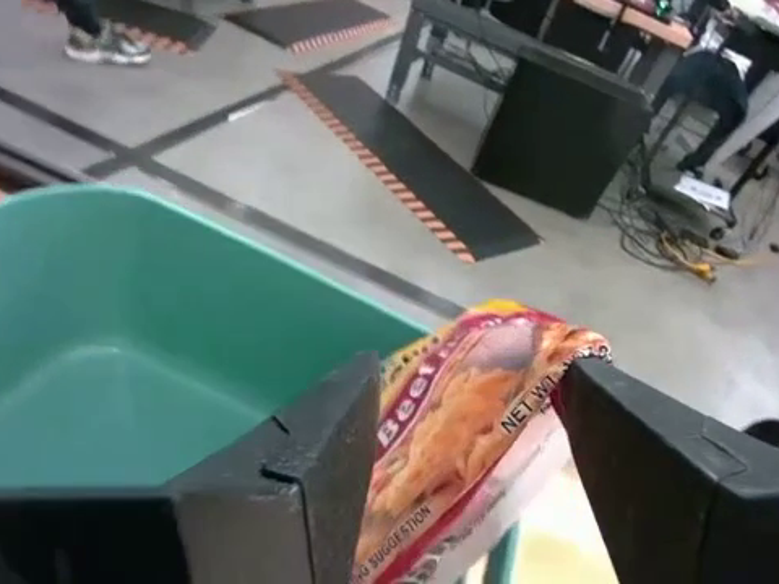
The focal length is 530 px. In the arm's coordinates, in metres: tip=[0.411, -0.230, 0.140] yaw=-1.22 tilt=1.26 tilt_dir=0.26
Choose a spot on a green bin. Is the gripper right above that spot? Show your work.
Green bin: at (111, 325)
Where the gripper would land: (460, 427)
Offset right in the picture ≈ -0.127 m
Offset up in the picture ≈ 0.096 m
Picture right, in the arm's axes = (cos(yaw), sin(yaw)) = (cos(-1.22), sin(-1.22)) = (0.344, -0.939)
Picture up, in the arm's axes = (-sin(yaw), cos(yaw)) = (0.939, 0.344)
Move = offset right * picture right + offset up * picture up = -0.127 * (0.344, -0.939) + 0.096 * (0.939, 0.344) = (0.046, 0.152) m
New position = tip + move = (0.411, -0.230) + (0.046, 0.152) = (0.457, -0.078) m
Distance to move = sqrt(0.046^2 + 0.152^2) = 0.159 m
Lined up (within 0.02 m)? 0.159 >= 0.02, so no
